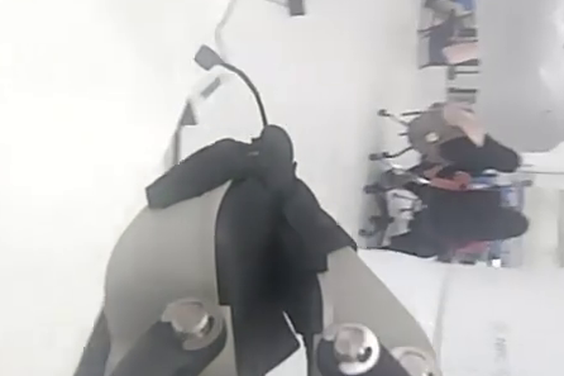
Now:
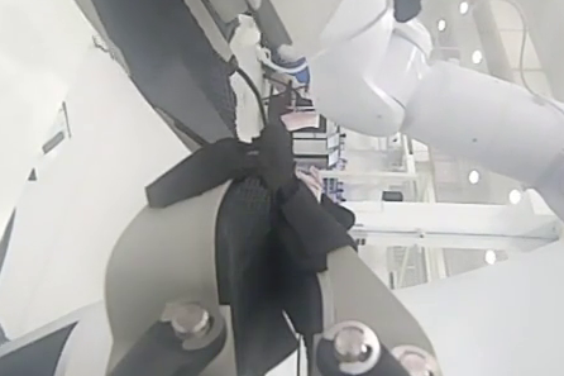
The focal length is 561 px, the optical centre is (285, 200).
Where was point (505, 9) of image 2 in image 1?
out of view
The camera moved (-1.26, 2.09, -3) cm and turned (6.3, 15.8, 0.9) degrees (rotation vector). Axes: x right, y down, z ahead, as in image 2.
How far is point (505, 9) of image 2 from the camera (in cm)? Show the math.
Match in image 1: out of view, so can't triangulate
Estimated depth: about 570.9 cm
